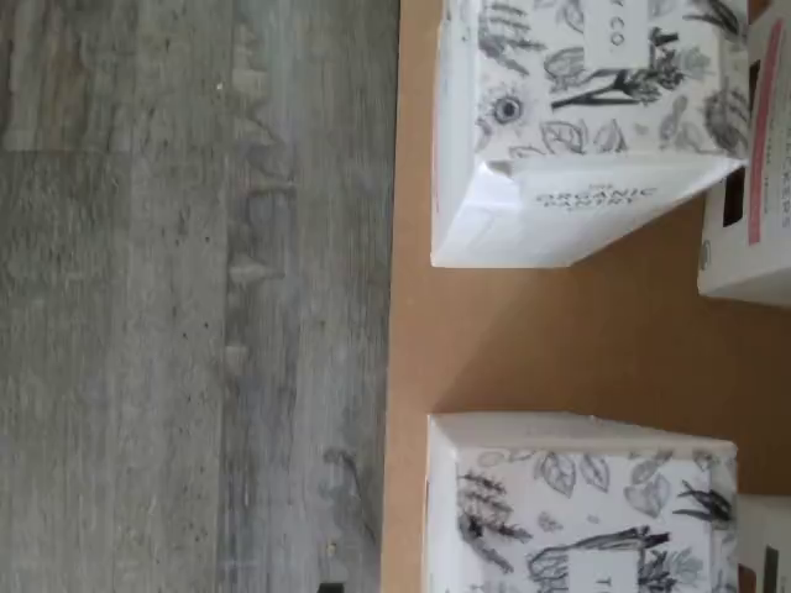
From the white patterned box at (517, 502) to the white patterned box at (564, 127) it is 0.084 meters.
